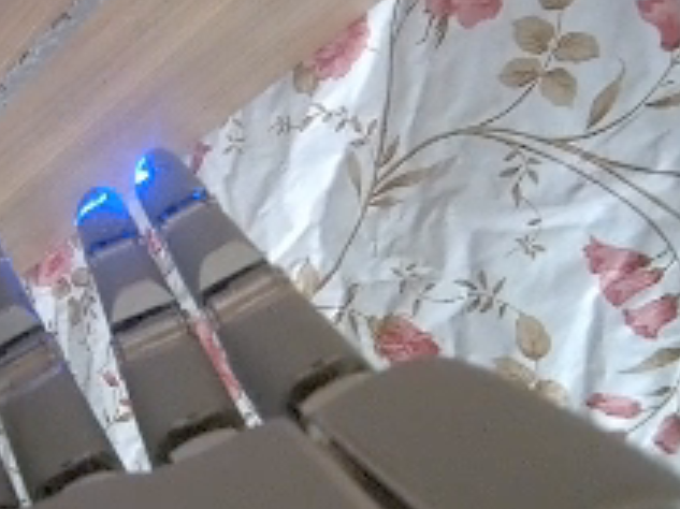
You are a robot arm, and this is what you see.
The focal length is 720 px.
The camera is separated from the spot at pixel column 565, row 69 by 47 cm.
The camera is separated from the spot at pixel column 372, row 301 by 53 cm.
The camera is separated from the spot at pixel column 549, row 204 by 48 cm.
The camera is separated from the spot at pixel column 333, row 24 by 48 cm.
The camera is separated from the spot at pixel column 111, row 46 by 31 cm.
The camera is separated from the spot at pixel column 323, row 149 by 52 cm.
